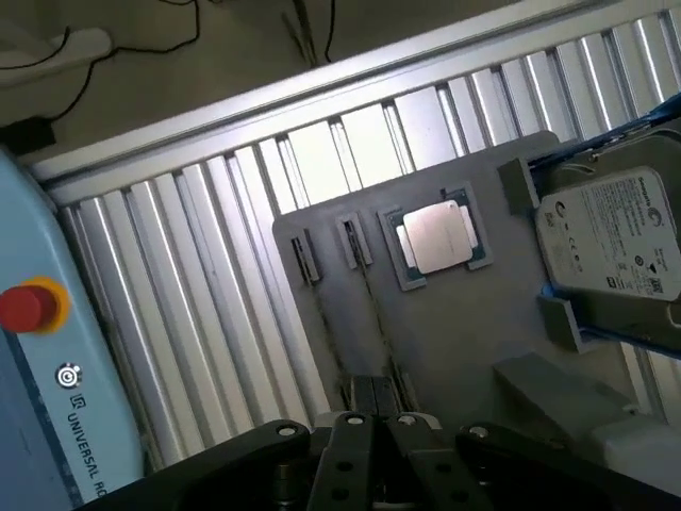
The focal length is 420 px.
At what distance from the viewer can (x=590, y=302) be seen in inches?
9.58

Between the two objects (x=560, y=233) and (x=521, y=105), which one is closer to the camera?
(x=560, y=233)

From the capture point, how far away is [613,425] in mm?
165

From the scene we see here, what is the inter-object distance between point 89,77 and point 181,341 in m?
1.284

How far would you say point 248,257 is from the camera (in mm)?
306

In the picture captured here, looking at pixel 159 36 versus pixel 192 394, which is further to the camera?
pixel 159 36

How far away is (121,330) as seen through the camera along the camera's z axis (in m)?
0.311

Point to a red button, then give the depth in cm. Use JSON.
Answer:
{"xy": [27, 305], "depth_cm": 25.2}

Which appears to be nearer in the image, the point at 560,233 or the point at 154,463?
the point at 560,233

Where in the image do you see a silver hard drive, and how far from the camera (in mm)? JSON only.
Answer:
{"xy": [612, 240], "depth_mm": 205}

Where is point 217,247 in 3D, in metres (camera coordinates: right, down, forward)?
(-0.089, -0.009, 0.307)

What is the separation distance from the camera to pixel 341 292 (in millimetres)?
293

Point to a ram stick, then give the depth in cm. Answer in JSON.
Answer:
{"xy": [380, 320], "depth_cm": 29.1}

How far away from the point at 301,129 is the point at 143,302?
0.568 ft

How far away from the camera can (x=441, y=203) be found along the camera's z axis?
0.275 meters

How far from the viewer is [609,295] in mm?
222

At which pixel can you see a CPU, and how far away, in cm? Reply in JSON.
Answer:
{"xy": [438, 237], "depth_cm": 27.6}

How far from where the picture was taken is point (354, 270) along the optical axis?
292 millimetres

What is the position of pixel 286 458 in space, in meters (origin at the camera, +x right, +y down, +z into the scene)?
(-0.012, 0.046, 0.096)

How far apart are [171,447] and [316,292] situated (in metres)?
0.161

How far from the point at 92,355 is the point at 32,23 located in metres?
1.464
